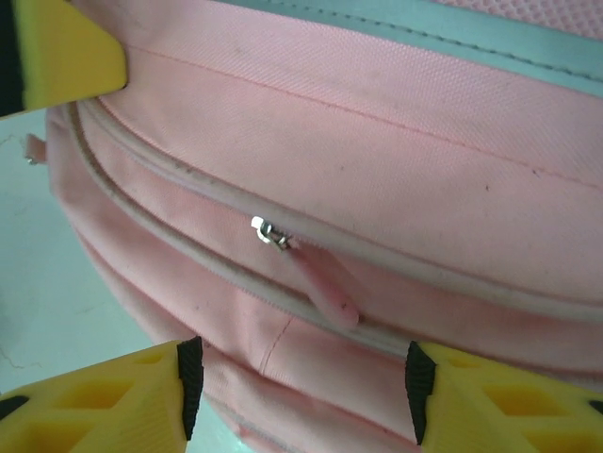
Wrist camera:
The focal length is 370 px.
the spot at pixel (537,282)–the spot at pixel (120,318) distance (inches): 9.8
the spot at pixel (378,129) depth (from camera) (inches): 3.8
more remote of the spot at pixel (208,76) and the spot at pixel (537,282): spot at pixel (208,76)
